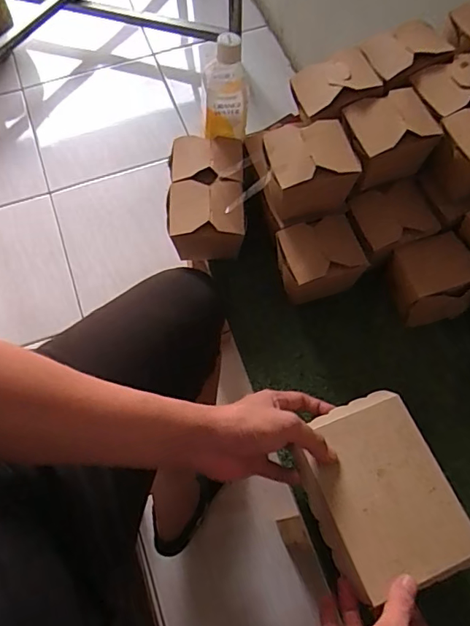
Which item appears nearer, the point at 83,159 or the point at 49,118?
the point at 83,159

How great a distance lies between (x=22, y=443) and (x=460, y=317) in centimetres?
55.6

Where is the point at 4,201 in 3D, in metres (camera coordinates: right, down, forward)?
(-0.610, -0.296, 1.298)

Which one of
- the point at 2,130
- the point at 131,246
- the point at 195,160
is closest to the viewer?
the point at 195,160

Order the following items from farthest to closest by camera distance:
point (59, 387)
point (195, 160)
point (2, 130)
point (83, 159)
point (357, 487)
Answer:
point (2, 130) → point (83, 159) → point (195, 160) → point (357, 487) → point (59, 387)

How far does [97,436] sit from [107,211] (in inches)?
38.81

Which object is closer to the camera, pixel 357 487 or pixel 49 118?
pixel 357 487

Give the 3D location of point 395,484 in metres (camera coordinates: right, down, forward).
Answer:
(0.161, 0.172, 0.492)

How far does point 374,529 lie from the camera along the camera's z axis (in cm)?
47.1

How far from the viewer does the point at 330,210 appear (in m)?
0.64

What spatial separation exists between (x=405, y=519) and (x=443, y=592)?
146 mm

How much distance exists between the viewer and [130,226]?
1272 millimetres

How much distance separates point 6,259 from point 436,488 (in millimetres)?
1130

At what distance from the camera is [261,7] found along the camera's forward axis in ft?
5.10

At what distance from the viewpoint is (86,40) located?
162.1 centimetres

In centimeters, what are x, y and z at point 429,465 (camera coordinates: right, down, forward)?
(19.8, 15.5, 50.1)

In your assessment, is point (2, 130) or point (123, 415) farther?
point (2, 130)

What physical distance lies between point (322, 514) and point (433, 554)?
10.6 cm

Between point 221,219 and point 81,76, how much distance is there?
125.2cm

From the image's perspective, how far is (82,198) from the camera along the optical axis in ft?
4.32

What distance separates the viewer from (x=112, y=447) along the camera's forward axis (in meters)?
0.41

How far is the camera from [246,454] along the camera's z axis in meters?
0.46

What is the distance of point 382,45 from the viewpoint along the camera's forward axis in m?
0.66
